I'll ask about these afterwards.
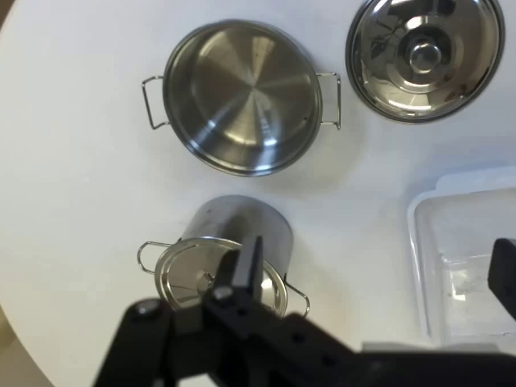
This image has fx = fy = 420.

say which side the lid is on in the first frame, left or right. Right
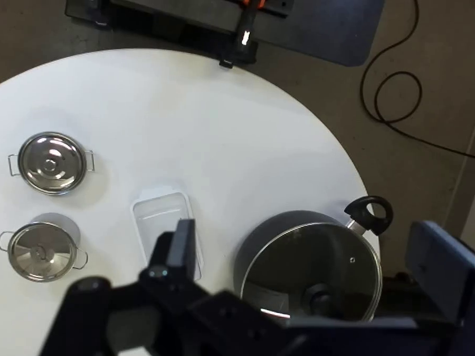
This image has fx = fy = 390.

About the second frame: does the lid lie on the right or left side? Left
